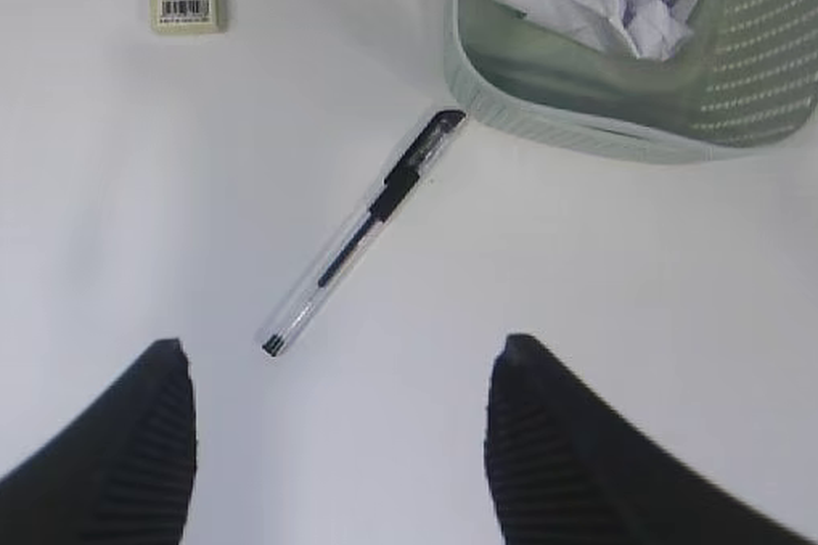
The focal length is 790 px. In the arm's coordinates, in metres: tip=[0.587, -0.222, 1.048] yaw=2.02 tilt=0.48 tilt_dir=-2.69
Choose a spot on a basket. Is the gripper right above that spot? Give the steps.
Basket: pixel (727, 81)
Where the gripper would land: (327, 277)
Error right in the picture ≈ 0.194 m
Error up in the picture ≈ 0.094 m
Picture right, in the arm's axes = (cos(yaw), sin(yaw)) = (cos(2.02), sin(2.02)) = (-0.434, 0.901)
Picture up, in the arm's axes = (-sin(yaw), cos(yaw)) = (-0.901, -0.434)
Move = error right · picture right + error up · picture up = 0.194 · (-0.434, 0.901) + 0.094 · (-0.901, -0.434) = (-0.169, 0.134) m
Target = tip + move = (0.587, -0.222) + (-0.169, 0.134) = (0.418, -0.088) m
Distance to move = √((-0.169)² + 0.134²) = 0.216 m
Lined up (within 0.02 m)? 0.216 ≥ 0.02, so no
